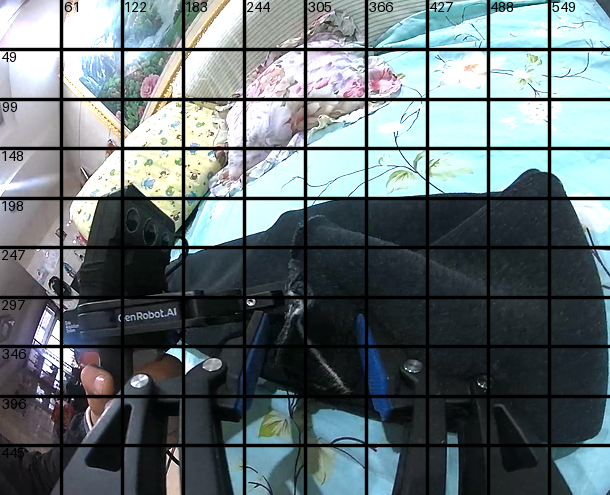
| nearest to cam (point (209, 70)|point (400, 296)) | Point (400, 296). |
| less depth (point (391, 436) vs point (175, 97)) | Point (391, 436). |
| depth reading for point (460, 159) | 7 inches. |
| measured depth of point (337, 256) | 5 inches. |
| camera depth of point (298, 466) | 4 inches. |
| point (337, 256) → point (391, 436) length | 4 inches. |
